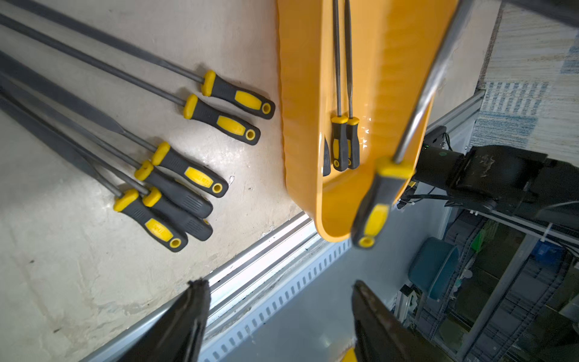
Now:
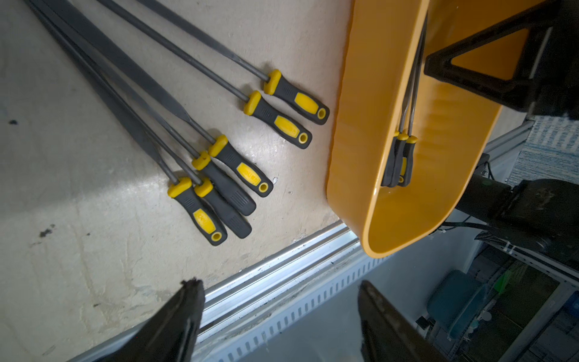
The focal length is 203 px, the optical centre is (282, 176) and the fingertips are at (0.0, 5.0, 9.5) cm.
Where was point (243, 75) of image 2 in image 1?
[177, 79]
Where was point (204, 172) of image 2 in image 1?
[148, 181]
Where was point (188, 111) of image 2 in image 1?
[121, 122]
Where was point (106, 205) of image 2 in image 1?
[47, 229]
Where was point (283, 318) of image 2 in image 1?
[265, 309]
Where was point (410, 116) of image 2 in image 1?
[349, 99]
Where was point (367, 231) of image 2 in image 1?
[320, 219]
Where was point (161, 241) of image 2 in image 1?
[117, 256]
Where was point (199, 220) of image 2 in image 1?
[153, 230]
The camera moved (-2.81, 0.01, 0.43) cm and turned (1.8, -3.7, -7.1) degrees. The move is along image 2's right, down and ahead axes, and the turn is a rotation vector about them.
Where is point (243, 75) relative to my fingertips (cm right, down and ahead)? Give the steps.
In image 1: (177, 79)
Lens distortion: small
Corrected for the turn = (177, 79) rotated by (-1.8, 3.7, 7.1) degrees = (206, 78)
Shift in x = 206 - 243 = -37 px
Pixels from centre = 206 - 282 = -76 px
Depth = (focal length × move right - pixels from centre × move ahead) / shift = (203 × (-2.81) - (-76) × 0.43) / (-37) = (-570.43 - (-32.68)) / (-37) = -537.75 / (-37) = 14.5 cm
Right of the camera ≈ -2.7 cm
Down from the camera ≈ -6.8 cm
Offset = (right, down, depth) - fingertips = (-2.7, -6.8, 14.5) - (0.0, 5.0, 9.5) = (-2.7, -11.8, 5.0) cm
Between the fingers? no
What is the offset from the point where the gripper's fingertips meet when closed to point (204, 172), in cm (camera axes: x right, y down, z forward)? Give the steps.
In image 1: (148, 181)
Lens distortion: small
Corrected for the turn = (148, 181) rotated by (-1.8, 3.7, 7.1) degrees = (166, 172)
Shift in x = 166 - 204 = -38 px
Pixels from centre = 166 - 282 = -116 px
Depth = (focal length × move right - pixels from centre × move ahead) / shift = (203 × (-2.81) - (-116) × 0.43) / (-38) = (-570.43 - (-49.88)) / (-38) = -520.55 / (-38) = 13.7 cm
Right of the camera = (x - centre x) × depth / focal length = (204 - 282) × 13.7 / 203 = -5.3 cm
Down from the camera = (y - centre y) × depth / focal length = (172 - 176) × 13.7 / 203 = -0.3 cm
Offset = (right, down, depth) - fingertips = (-5.3, -0.3, 13.7) - (0.0, 5.0, 9.5) = (-5.3, -5.3, 4.2) cm
Between the fingers? no
